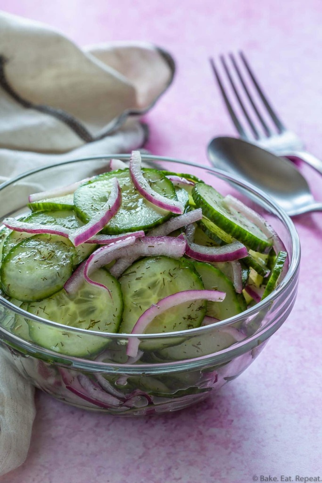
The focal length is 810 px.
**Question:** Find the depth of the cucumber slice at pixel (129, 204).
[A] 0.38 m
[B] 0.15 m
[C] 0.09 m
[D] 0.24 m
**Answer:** A

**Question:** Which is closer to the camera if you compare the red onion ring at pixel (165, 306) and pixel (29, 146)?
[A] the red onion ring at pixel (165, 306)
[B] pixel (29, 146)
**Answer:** A

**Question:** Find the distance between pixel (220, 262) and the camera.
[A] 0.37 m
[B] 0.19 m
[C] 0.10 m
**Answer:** A

